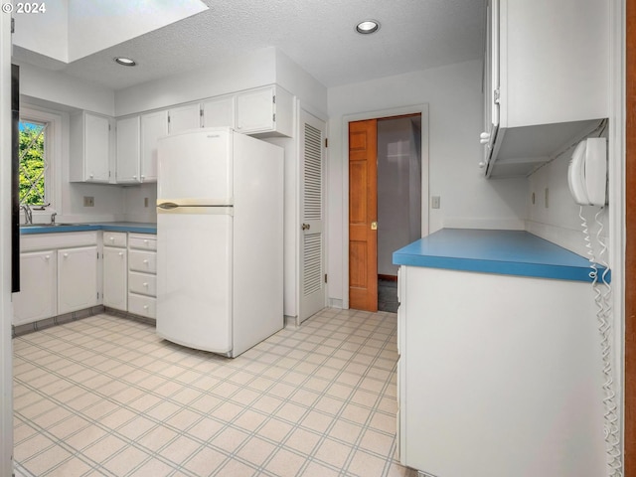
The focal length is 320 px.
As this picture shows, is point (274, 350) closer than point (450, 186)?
Yes

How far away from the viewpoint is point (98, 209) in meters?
3.80

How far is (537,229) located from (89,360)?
3146mm

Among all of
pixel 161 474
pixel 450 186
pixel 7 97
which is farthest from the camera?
pixel 450 186

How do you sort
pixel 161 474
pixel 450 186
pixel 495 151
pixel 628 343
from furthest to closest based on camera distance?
1. pixel 450 186
2. pixel 495 151
3. pixel 161 474
4. pixel 628 343

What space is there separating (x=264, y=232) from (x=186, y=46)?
1627 millimetres

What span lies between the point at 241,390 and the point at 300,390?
337mm

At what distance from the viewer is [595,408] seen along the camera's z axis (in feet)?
2.97

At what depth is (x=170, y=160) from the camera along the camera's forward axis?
232 centimetres

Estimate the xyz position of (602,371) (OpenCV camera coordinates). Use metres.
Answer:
(0.79, 0.37, 0.89)

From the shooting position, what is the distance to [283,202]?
2.87 m

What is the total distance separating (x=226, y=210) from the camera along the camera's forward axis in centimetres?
216

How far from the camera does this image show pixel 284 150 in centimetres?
288

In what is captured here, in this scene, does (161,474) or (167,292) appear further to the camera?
(167,292)

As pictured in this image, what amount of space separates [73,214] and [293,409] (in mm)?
3386

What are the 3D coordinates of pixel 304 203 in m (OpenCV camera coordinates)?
(-0.13, -0.33, 3.01)

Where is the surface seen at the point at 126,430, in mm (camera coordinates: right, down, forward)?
(-885, 890, 1484)

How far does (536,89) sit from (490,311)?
0.68m

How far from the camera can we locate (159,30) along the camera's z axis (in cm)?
237

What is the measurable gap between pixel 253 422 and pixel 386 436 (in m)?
0.63

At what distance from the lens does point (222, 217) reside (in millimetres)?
2160

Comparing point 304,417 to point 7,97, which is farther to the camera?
point 304,417

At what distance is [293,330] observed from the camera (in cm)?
281
